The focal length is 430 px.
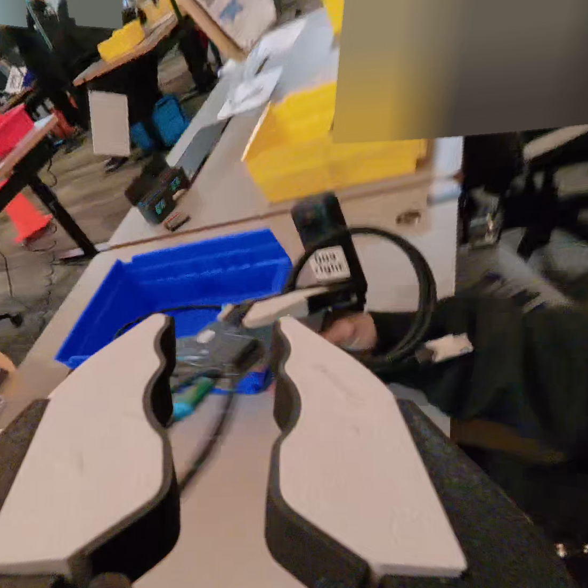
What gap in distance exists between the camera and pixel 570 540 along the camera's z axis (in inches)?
14.85

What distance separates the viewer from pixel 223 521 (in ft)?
1.363

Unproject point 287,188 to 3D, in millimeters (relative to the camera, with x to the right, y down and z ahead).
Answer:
(-23, -184, 837)

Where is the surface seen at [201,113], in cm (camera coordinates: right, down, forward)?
(-31.3, -56.3, 144.8)

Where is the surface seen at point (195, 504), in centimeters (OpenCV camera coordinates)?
(-11.1, 23.7, 43.9)

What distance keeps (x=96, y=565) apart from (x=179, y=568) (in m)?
0.424

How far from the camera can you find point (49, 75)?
3657 millimetres

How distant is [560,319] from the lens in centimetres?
37.8

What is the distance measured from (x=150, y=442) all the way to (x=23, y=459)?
0.023 meters

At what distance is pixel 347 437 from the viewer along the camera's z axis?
0.270 feet

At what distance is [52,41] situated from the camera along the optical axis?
3.550 m

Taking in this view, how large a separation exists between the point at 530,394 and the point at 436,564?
0.348 meters

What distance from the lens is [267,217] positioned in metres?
0.831

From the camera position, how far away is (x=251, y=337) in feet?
1.036

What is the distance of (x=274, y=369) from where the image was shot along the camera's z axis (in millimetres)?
123
